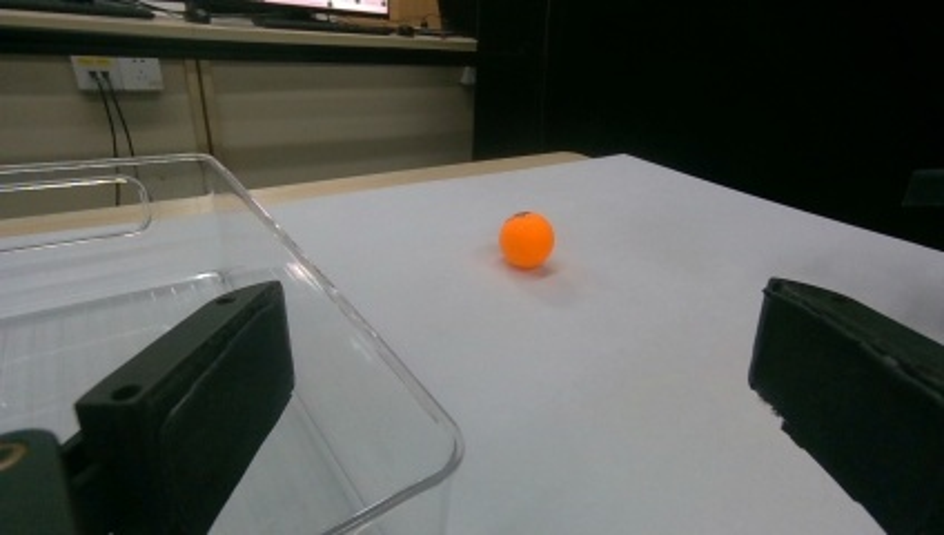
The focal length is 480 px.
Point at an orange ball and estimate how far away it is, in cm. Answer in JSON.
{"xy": [526, 239], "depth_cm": 33.6}
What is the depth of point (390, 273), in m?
0.331
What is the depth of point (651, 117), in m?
1.156
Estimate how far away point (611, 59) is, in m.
1.242
